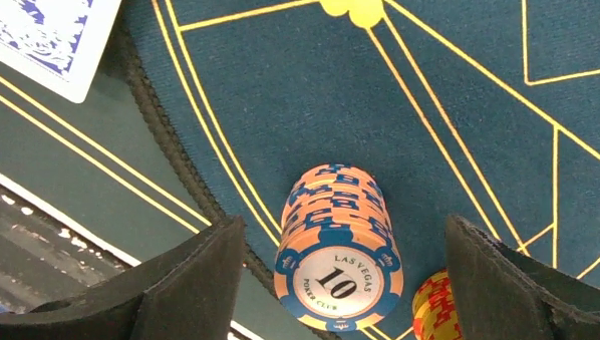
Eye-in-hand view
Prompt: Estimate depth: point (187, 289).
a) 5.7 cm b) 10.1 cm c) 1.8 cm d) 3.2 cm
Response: b)

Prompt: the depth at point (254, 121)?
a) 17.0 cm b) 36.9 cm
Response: a)

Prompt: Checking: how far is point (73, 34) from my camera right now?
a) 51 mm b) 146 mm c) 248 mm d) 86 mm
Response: b)

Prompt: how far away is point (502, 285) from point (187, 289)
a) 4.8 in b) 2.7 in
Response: b)

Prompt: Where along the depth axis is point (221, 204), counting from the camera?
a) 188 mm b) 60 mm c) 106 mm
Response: a)

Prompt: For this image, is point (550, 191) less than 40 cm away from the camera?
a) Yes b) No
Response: a)

